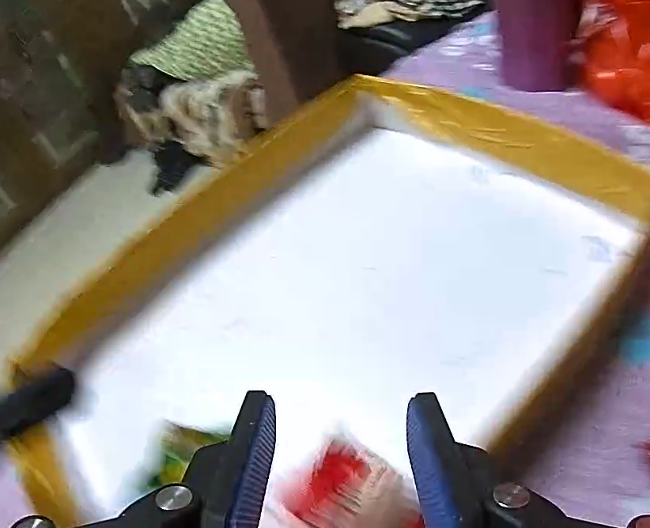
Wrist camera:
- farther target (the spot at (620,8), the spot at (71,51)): The spot at (71,51).
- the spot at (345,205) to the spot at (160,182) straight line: 2052 millimeters.
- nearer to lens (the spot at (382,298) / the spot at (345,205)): The spot at (382,298).
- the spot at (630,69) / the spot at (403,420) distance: 274 millimeters.
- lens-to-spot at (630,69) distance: 266 millimeters.
